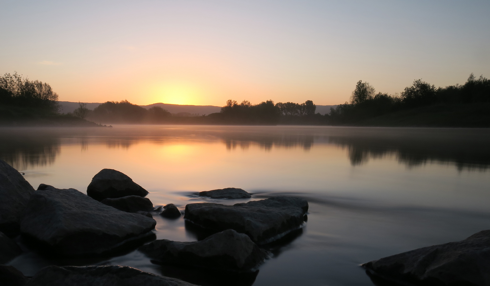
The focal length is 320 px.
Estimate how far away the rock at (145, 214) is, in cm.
447.3
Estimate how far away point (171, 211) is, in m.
4.688
